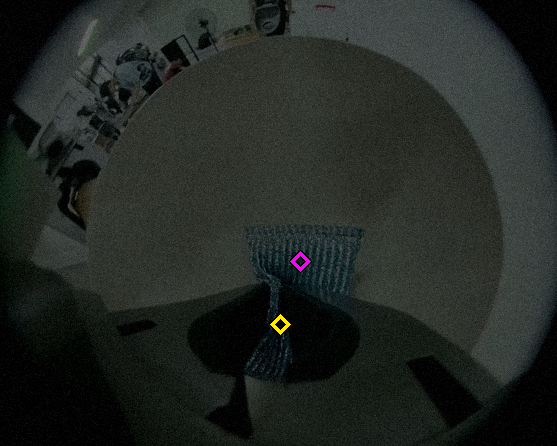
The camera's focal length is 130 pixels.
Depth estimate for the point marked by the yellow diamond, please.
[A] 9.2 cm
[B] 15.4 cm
[A] 9.2 cm
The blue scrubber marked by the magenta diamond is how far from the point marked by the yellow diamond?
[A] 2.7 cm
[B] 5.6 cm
[B] 5.6 cm
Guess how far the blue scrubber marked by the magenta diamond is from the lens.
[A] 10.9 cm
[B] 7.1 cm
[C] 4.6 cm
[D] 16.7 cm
[A] 10.9 cm
